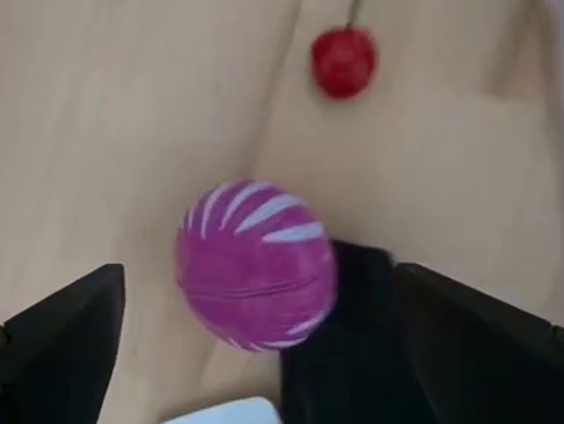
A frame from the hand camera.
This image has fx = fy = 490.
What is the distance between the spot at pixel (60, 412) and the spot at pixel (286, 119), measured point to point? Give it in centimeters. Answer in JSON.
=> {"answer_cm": 13.5}
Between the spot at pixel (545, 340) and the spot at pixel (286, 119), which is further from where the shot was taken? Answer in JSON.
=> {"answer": "spot at pixel (286, 119)"}
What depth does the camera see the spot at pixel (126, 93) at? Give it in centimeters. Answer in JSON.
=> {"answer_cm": 18.2}
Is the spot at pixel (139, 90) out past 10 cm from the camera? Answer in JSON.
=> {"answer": true}
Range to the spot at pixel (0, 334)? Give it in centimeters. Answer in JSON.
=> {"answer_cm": 6.6}
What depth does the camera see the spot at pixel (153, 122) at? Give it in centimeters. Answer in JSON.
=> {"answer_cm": 18.3}
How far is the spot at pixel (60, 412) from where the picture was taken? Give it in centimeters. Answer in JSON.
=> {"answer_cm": 7.0}
